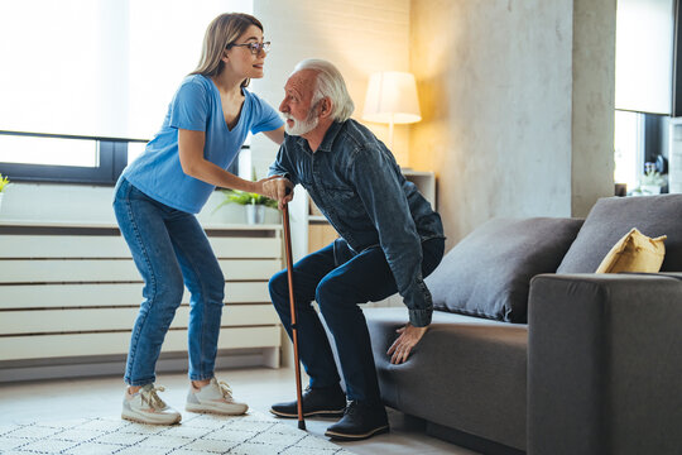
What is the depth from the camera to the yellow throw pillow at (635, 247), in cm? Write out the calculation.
Opposite edges: (603, 259), (664, 258)
Real size parallel to the image plane ≈ 18.2 cm
Size in pixels = √((664 − 603)² + (259 − 258)²) = 61 px
Focal length ≈ 710 px
Depth = focal length × real size ÷ size in pixels = 710 × 18.2 ÷ 61 = 211.8 cm
